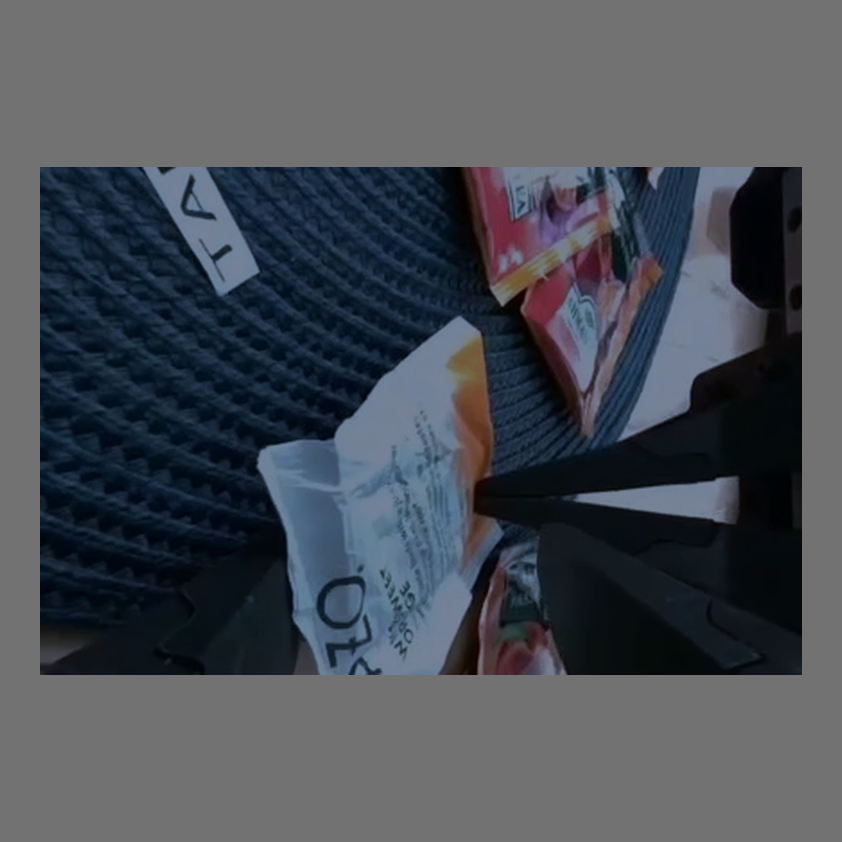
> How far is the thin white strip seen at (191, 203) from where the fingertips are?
0.071m
